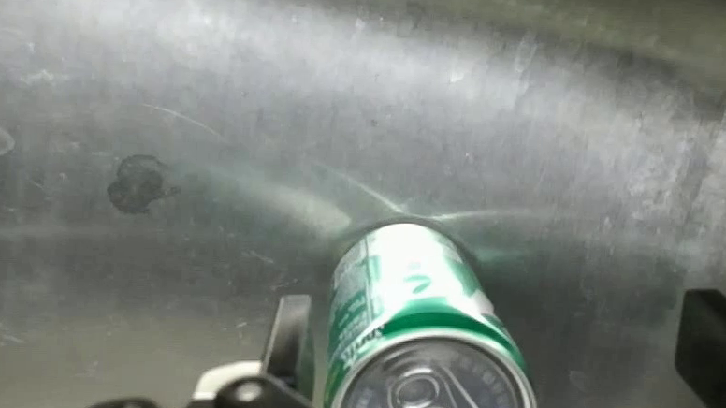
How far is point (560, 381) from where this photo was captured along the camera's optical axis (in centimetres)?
28.3

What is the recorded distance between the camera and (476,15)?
0.829 feet

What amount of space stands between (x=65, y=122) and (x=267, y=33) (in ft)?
0.264

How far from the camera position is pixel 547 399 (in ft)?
0.933

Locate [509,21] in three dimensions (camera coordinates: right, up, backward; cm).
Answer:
(5.3, 6.6, -25.3)

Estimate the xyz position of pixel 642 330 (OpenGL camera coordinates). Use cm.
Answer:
(11.5, -5.2, -27.8)

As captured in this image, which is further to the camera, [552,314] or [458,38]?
[552,314]

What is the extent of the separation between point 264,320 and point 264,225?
40mm

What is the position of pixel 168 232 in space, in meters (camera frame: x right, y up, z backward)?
(-0.075, -0.011, -0.265)

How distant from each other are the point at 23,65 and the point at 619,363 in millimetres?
257

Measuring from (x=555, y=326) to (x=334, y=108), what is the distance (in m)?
0.125

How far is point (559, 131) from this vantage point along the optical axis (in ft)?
0.860

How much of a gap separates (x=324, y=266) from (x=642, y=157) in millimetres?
130

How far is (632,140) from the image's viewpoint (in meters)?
0.263

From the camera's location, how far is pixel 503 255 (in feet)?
0.891

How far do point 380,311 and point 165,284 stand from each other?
0.110 meters

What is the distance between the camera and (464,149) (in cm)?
26.3

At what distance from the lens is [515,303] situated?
0.276 metres

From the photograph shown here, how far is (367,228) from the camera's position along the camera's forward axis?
268mm
